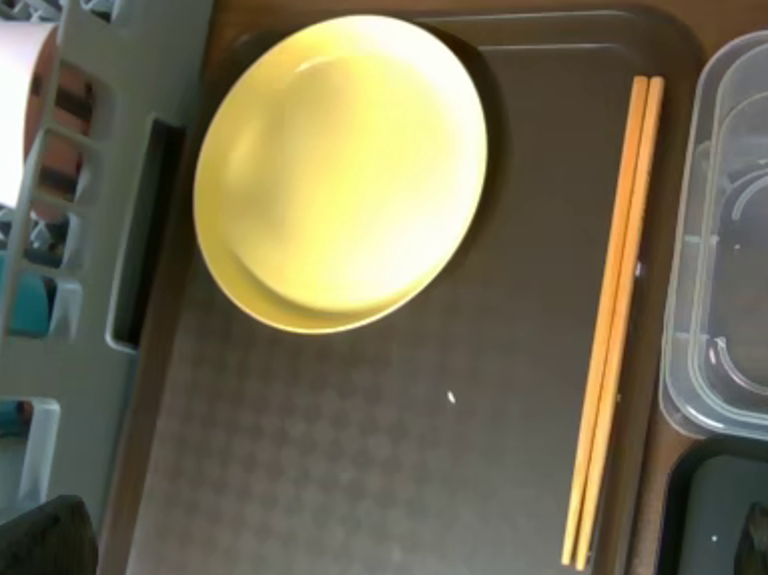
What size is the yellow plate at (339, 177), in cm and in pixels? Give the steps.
Actual span ≈ 18.3 cm
Opposite edges: (267, 321), (414, 27)
Span in pixels = √((414 - 267)² + (321 - 27)²) = 329 px
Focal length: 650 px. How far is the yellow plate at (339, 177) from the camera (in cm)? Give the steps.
Depth = focal length · actual span / span in pixels = 650 · 18.3 / 329 = 36.2 cm
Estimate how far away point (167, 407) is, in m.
0.404
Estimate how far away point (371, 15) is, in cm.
38.9
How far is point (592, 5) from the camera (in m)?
0.337
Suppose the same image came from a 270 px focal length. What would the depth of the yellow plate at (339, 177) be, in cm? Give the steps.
Depth = focal length · actual span / span in pixels = 270 · 18.3 / 329 = 15.0 cm
